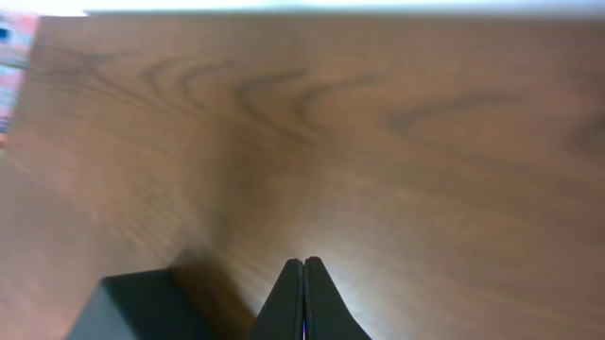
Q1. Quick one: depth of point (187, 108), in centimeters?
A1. approx. 42.9 centimeters

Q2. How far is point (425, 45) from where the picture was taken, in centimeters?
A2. approx. 28.2 centimeters

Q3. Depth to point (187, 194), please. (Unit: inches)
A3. approx. 15.9 inches

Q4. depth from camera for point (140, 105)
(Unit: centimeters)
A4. approx. 48.5 centimeters

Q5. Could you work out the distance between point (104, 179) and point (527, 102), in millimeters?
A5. approx. 572 millimeters

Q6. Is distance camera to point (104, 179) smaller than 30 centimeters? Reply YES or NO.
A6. NO

